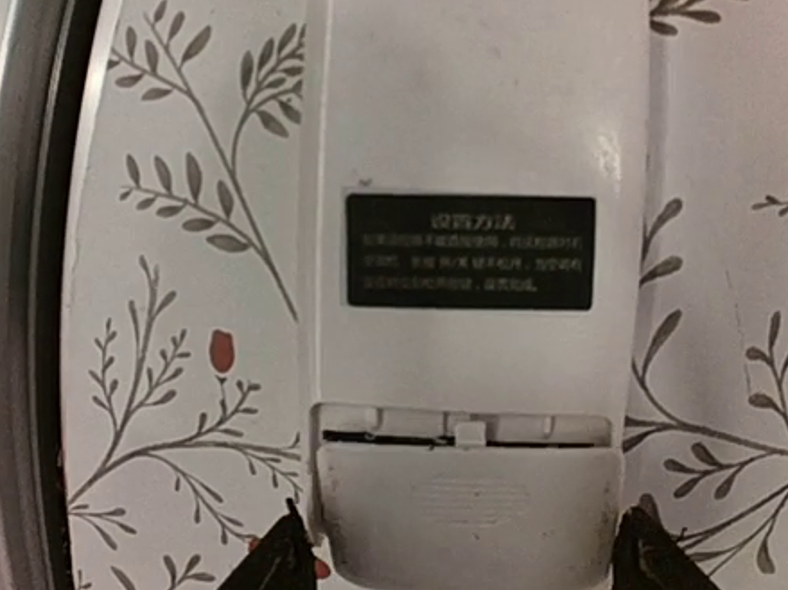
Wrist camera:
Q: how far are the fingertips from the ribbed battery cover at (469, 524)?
About 4 millimetres.

